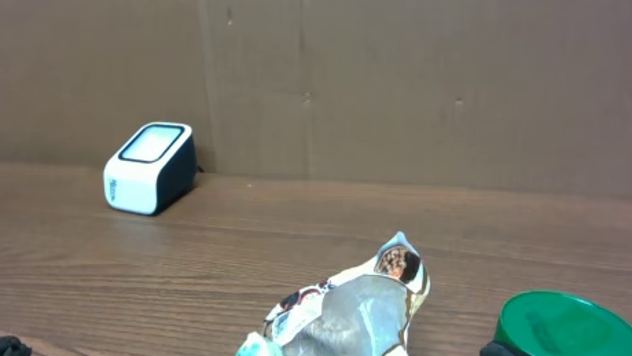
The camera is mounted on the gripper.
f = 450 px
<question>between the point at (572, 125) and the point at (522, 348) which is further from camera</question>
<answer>the point at (572, 125)</answer>
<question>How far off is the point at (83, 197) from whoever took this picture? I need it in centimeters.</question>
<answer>approx. 61.3 cm</answer>
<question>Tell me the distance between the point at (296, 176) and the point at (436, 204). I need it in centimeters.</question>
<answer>approx. 20.5 cm</answer>
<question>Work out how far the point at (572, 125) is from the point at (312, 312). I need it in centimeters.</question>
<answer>approx. 42.9 cm</answer>
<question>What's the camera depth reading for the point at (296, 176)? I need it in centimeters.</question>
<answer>approx. 66.8 cm</answer>
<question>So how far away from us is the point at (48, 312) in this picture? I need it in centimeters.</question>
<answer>approx. 37.9 cm</answer>
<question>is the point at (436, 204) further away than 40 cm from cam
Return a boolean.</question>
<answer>true</answer>
